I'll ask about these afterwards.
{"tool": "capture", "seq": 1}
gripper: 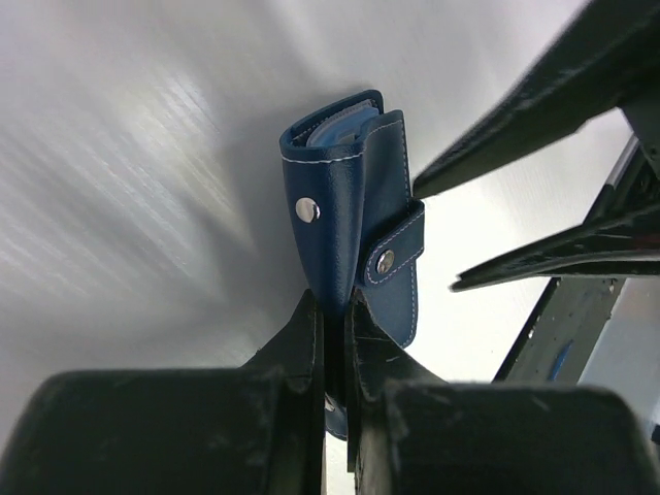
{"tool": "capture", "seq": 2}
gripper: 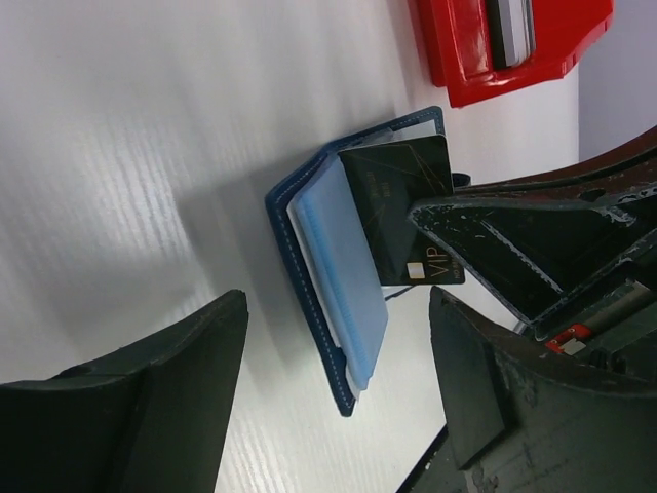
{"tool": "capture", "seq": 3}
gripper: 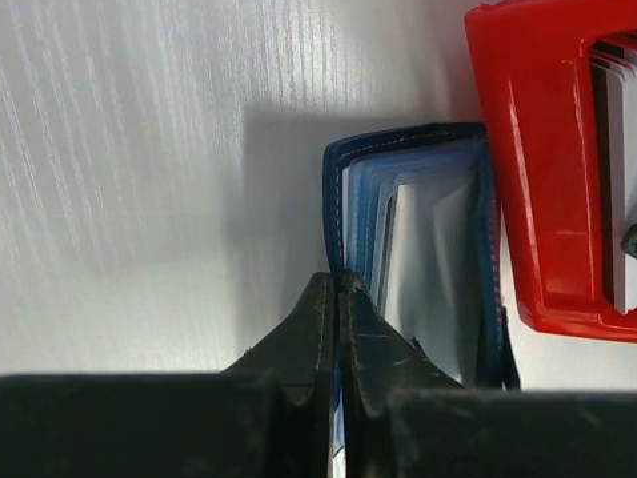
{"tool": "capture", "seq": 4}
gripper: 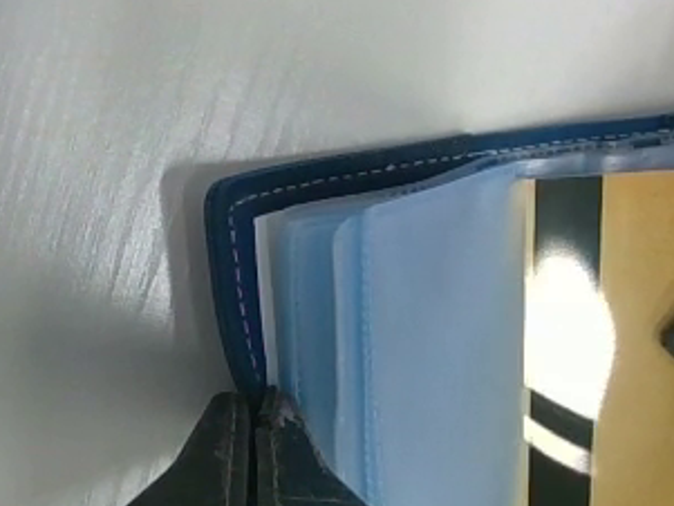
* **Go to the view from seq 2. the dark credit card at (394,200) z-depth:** 8.0 inches.
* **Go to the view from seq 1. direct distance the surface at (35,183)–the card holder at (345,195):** 2.9 inches.
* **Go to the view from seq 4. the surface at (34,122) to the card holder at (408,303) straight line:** 2.6 inches.
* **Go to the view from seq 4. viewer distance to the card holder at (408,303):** 5.8 inches.
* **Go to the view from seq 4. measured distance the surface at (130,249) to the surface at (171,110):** 0.9 inches.
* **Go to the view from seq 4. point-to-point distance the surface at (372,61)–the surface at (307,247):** 1.4 inches.
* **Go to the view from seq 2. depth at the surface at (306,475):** 8.5 inches.
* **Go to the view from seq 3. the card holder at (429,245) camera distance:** 6.0 inches.
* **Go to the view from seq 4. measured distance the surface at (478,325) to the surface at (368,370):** 1.0 inches.
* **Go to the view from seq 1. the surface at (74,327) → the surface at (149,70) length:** 2.8 inches.
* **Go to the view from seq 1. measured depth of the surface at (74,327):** 4.1 inches.
